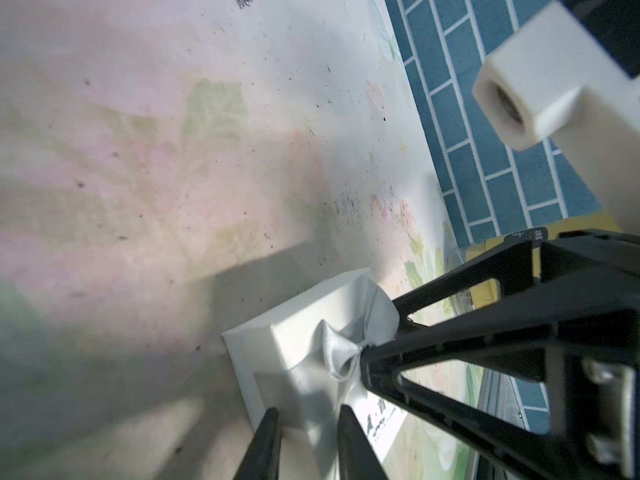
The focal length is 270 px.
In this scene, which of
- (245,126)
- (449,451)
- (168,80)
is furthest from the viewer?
(449,451)

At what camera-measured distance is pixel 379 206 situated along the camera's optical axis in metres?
0.24

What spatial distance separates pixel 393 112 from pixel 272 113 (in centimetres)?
22.1

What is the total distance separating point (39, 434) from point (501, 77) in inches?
6.21

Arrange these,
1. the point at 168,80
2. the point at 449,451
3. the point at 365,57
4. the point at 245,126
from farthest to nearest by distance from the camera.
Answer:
the point at 365,57, the point at 449,451, the point at 245,126, the point at 168,80

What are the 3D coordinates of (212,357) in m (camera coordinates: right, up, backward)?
(-0.040, -0.041, -0.097)

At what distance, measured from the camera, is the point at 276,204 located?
14.3 centimetres

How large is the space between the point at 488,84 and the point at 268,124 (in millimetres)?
104

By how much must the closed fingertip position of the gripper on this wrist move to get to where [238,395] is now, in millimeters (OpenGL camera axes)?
(-28, -1, -9)

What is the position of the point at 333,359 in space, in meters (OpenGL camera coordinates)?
(0.005, -0.041, -0.097)

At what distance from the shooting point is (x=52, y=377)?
65 millimetres

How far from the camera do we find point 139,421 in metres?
0.08

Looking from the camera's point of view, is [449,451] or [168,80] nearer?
[168,80]

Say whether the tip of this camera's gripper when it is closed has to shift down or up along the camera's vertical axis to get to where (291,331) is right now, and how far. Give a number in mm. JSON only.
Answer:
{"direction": "up", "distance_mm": 27}

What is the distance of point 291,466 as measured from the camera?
0.09 m

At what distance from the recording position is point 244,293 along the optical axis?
0.376 feet

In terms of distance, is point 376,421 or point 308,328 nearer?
point 308,328

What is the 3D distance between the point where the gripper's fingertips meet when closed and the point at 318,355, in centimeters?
1.8

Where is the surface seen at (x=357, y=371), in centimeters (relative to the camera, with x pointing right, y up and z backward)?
(1.5, -5.0, -10.6)

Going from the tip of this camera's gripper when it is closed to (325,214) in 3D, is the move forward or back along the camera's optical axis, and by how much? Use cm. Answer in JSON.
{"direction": "forward", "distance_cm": 8.4}

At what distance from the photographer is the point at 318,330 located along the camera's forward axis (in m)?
0.10

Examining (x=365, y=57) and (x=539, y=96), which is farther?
(x=365, y=57)

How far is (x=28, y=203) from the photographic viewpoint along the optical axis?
0.07m

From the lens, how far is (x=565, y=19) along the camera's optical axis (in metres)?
0.08

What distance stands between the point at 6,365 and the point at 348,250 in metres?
0.16

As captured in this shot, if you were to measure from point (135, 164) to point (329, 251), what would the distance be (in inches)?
4.30

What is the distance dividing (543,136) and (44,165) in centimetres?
15.1
